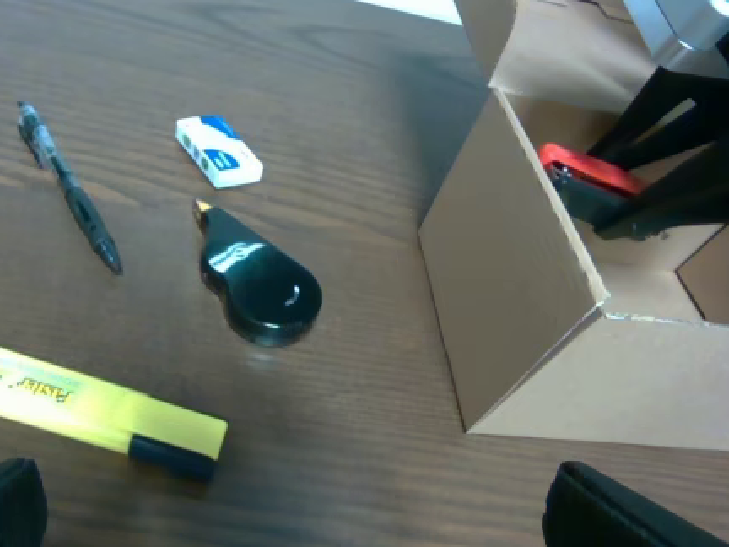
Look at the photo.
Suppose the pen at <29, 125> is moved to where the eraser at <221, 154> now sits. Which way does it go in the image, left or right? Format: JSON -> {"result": "right"}
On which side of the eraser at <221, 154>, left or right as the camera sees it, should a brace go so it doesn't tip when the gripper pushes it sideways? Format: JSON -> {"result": "left"}
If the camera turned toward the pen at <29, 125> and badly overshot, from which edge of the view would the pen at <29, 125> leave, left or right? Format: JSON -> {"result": "right"}
